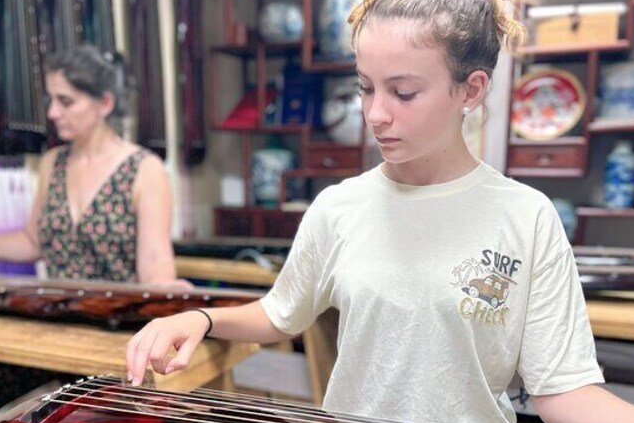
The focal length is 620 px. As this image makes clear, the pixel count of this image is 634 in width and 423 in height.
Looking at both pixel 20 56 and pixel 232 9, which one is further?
pixel 232 9

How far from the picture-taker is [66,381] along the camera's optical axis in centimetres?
151

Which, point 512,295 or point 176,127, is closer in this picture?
point 512,295

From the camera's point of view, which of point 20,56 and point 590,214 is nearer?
point 20,56

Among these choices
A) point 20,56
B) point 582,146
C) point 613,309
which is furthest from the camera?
point 582,146

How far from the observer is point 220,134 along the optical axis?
3.39 meters

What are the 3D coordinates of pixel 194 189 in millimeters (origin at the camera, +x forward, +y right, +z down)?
(3214, -643, -115)

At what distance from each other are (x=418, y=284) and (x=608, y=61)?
2356 mm

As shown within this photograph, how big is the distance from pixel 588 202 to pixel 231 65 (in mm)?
1939

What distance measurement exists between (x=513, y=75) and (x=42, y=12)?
1884 millimetres

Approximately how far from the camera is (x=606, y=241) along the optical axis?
284 cm

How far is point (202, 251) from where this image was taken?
2.51 m

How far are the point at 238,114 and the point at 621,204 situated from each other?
1.83m

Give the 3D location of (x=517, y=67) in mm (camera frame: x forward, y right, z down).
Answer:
(2810, 892, -640)

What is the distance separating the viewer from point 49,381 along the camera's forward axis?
61.3 inches

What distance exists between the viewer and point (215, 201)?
3377 millimetres

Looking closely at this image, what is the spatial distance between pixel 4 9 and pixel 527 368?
1.98 meters

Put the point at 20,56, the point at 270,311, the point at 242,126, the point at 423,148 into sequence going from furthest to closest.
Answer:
the point at 242,126 → the point at 20,56 → the point at 270,311 → the point at 423,148

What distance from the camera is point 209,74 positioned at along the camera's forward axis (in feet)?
10.5

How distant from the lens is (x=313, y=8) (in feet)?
10.4

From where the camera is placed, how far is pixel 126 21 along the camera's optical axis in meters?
2.70

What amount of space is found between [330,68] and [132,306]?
6.06 ft

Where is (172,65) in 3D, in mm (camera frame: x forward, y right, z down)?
(3017, -707, -713)
